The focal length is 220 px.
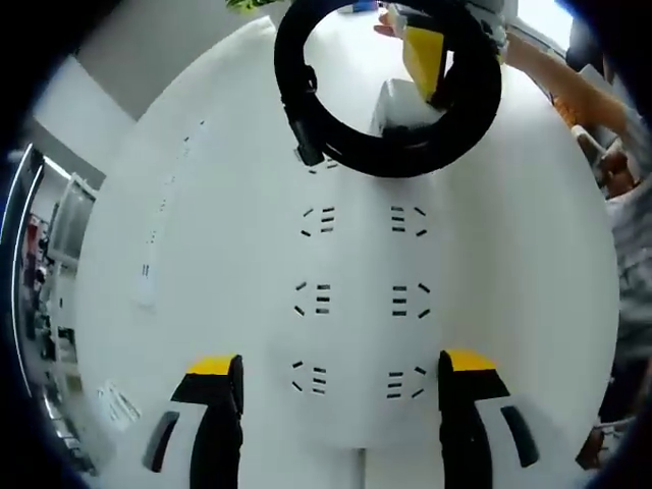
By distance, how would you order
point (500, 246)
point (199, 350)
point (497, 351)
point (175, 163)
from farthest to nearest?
point (175, 163) → point (199, 350) → point (500, 246) → point (497, 351)

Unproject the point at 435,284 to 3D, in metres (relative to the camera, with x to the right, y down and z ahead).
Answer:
(0.065, 0.018, 0.129)

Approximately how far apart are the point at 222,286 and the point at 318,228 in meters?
0.092

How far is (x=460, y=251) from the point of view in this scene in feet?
0.435

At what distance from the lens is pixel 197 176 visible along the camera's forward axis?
0.663ft

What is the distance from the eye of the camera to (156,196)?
0.215 m

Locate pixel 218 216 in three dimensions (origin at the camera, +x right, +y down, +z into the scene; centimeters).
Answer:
(-10.9, -3.8, 17.8)

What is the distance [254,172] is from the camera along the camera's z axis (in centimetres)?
18.3

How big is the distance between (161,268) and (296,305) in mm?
169

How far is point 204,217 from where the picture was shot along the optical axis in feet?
0.596

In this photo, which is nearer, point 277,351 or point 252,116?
point 277,351

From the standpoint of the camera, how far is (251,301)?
0.497 feet

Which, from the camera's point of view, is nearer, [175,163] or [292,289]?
[292,289]

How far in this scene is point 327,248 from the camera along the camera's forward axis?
0.147 m

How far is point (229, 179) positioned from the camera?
188 millimetres

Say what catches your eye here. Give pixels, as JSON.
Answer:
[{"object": "power strip", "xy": [357, 295]}, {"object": "coiled black cord", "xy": [387, 152]}]

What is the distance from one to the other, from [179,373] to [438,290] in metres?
0.238

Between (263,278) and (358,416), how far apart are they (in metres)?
0.117
